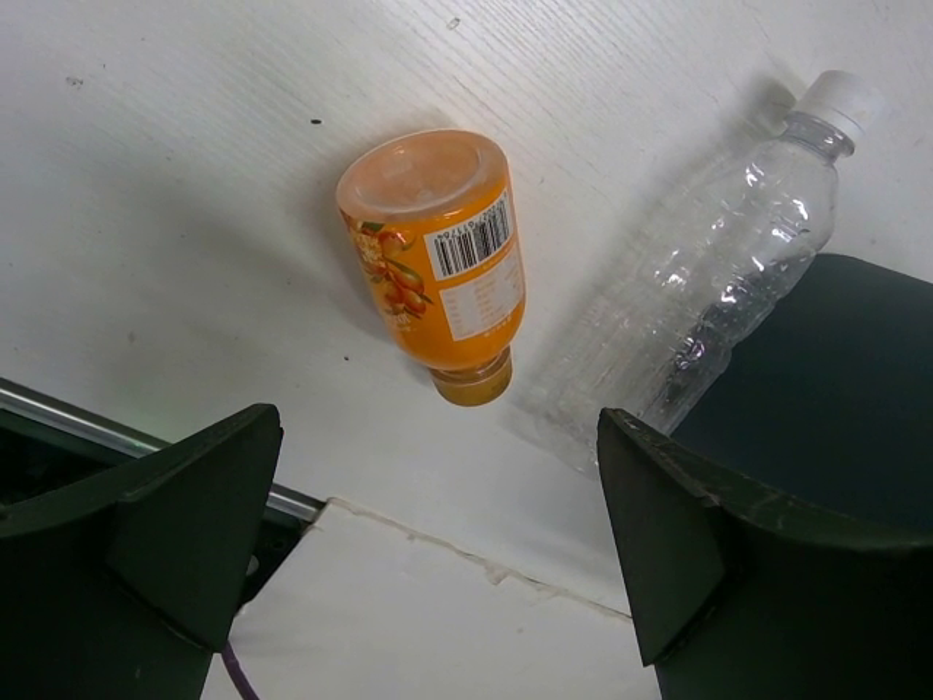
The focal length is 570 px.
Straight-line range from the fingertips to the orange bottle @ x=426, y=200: 81 millimeters.
